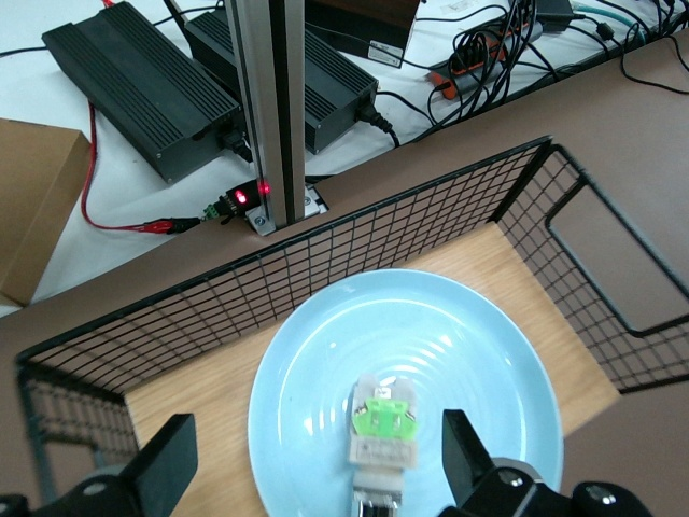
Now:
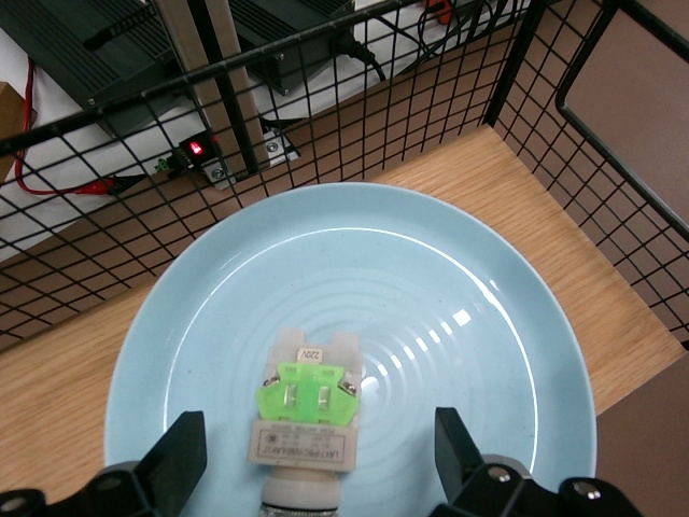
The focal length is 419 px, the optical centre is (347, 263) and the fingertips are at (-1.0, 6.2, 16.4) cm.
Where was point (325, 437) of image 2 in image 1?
[398, 447]
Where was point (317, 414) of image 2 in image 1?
[392, 432]
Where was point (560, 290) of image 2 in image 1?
[541, 350]
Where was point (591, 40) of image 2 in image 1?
[570, 195]
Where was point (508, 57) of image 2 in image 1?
[512, 184]
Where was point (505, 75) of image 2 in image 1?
[509, 195]
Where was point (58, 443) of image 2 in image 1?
[202, 445]
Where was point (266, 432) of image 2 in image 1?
[361, 443]
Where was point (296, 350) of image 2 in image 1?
[373, 389]
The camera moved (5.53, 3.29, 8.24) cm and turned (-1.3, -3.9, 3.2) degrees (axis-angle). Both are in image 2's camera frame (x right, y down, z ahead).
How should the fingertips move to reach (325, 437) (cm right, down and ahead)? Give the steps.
Match in image 1: (398, 447)
Lens distortion: small
Corrected for the turn = (398, 447) rotated by (1.3, 3.9, -3.2) degrees = (437, 434)
Parallax in x = 437 − 325 = 112 px
Pixels from centre = 437 − 347 = 90 px
Depth = (focal length × move right − pixels from centre × move ahead) / parallax = (419 × 5.53 − 90 × 8.24) / 112 = (2317.07 − 741.6) / 112 = 1575.47 / 112 = 14.1 cm
Right of the camera = (x − centre x) × depth / focal length = (325 − 347) × 14.1 / 419 = -0.7 cm
Down from the camera = (y − centre y) × depth / focal length = (437 − 263) × 14.1 / 419 = 5.9 cm
From the fingertips = (right, down, depth) − fingertips = (-0.7, 5.9, 14.1) − (-1.0, 6.2, 16.4) = (0.3, -0.3, -2.3) cm
Between the fingers? yes
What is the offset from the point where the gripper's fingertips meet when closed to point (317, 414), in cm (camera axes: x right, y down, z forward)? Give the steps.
Match in image 1: (392, 432)
Lens distortion: small
Corrected for the turn = (392, 432) rotated by (1.3, 3.9, -3.2) degrees = (430, 419)
Parallax in x = 430 − 317 = 113 px
Pixels from centre = 430 − 347 = 83 px
Depth = (focal length × move right − pixels from centre × move ahead) / parallax = (419 × 5.53 − 83 × 8.24) / 113 = (2317.07 − 683.92) / 113 = 1633.15 / 113 = 14.5 cm
Right of the camera = (x − centre x) × depth / focal length = (317 − 347) × 14.5 / 419 = -1.0 cm
Down from the camera = (y − centre y) × depth / focal length = (414 − 263) × 14.5 / 419 = 5.2 cm
From the fingertips = (right, down, depth) − fingertips = (-1.0, 5.2, 14.5) − (-1.0, 6.2, 16.4) = (0.0, -1.0, -1.9) cm
Between the fingers? maybe
